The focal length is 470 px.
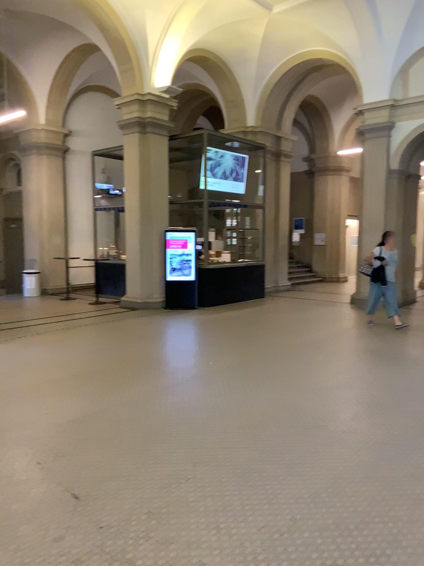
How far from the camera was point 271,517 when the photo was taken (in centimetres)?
271

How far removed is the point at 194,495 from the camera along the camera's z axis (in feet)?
9.63

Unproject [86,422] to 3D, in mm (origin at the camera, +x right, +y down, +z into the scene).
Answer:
(-1073, 1248, 4031)

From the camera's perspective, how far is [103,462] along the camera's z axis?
335 centimetres

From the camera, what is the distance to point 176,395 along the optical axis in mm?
4688

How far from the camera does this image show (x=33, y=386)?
4891 mm

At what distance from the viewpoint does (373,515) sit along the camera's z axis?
2725mm

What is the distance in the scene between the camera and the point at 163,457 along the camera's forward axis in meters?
3.42

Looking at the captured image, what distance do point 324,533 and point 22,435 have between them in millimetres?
2449

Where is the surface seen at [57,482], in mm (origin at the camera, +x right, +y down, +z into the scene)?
(-1006, 1342, 3074)

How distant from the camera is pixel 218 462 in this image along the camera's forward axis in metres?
3.36

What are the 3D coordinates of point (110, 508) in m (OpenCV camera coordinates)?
(-0.60, 1.37, 2.79)

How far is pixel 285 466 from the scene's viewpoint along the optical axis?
3.30 meters

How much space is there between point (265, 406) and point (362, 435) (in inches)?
37.4
